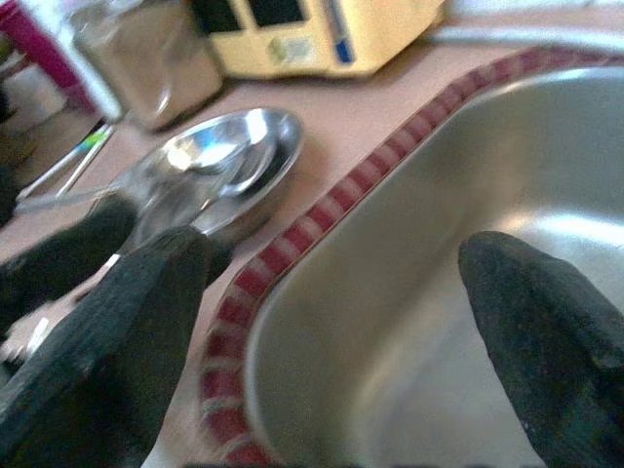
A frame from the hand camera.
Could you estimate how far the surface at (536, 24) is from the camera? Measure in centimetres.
31cm
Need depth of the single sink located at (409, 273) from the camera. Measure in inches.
12in
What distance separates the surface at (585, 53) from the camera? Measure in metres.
0.26m
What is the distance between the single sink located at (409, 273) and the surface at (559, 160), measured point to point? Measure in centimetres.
15cm
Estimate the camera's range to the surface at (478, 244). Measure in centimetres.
9cm
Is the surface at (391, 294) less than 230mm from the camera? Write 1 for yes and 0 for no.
0
